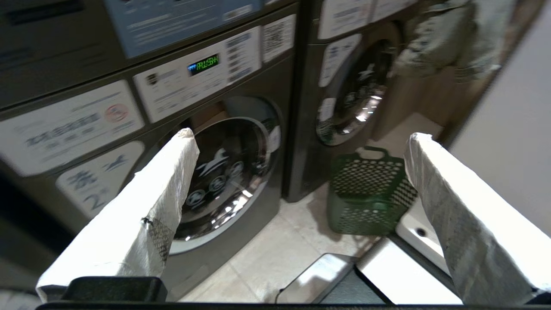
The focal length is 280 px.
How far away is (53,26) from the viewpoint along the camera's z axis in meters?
0.349

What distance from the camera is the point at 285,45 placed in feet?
2.296

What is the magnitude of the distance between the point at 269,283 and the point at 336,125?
0.748 metres

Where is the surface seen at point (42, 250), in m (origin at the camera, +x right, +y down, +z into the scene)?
(-0.485, 0.193, 0.577)

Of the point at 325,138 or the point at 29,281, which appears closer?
the point at 29,281

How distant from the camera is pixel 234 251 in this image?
122.6 cm

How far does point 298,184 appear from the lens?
1329mm

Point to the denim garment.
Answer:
(447, 39)

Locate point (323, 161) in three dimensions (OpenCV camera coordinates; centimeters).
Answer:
(23.9, 1.4, 132.5)

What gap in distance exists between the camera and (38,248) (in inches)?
22.29

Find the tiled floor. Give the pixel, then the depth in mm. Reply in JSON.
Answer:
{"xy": [275, 253], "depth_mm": 1298}

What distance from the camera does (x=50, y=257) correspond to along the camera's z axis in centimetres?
59.9

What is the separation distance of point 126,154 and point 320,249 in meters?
1.025

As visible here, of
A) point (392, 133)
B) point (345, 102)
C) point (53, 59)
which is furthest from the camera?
point (392, 133)

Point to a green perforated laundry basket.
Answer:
(368, 193)

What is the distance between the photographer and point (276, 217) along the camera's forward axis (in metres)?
1.420

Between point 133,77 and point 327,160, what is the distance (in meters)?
1.029

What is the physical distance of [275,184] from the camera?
1.146 metres

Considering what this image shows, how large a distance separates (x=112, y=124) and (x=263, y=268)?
976 mm

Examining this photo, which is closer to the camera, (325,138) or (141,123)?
(141,123)
